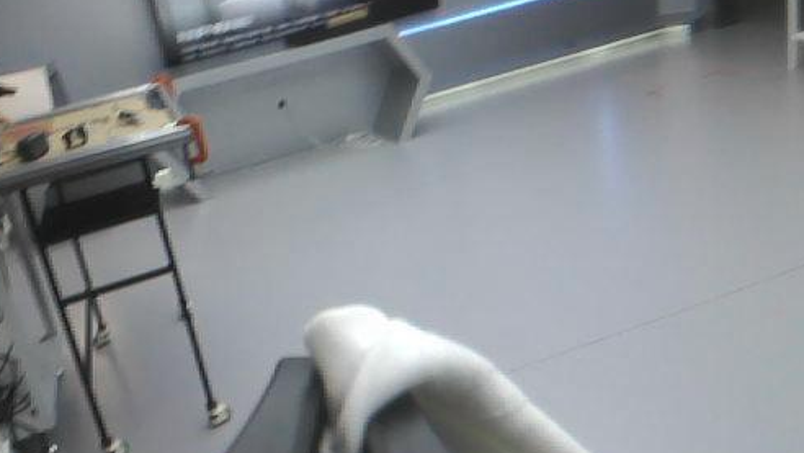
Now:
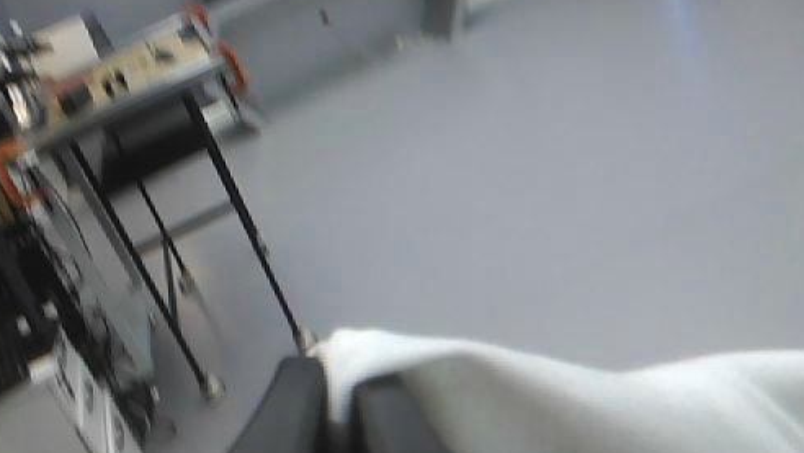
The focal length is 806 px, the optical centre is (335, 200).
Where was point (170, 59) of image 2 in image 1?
[135, 122]
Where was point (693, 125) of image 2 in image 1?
[615, 262]
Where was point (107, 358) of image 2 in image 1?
[9, 405]
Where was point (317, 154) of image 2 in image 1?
[256, 235]
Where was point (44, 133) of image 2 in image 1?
out of view
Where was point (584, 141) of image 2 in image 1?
[513, 261]
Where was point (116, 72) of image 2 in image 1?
[78, 127]
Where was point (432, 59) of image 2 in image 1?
[379, 161]
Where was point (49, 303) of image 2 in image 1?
out of view
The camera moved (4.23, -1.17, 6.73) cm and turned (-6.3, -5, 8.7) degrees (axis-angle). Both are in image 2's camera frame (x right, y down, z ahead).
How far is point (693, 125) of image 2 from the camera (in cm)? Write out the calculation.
Match in image 1: (615, 262)
Lens distortion: small
Without the rotation = (615, 262) rotated by (6.3, 5, -8.7) degrees = (696, 124)
Parallax in x = 696 - 693 = 3 px, too small to triangulate
Depth ~ 297.9 cm
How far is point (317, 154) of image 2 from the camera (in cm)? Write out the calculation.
Match in image 1: (256, 235)
Lens distortion: small
Without the rotation = (256, 235) rotated by (6.3, 5, -8.7) degrees = (326, 153)
Parallax in x = 326 - 317 = 9 px, too small to triangulate
Depth ~ 426.0 cm
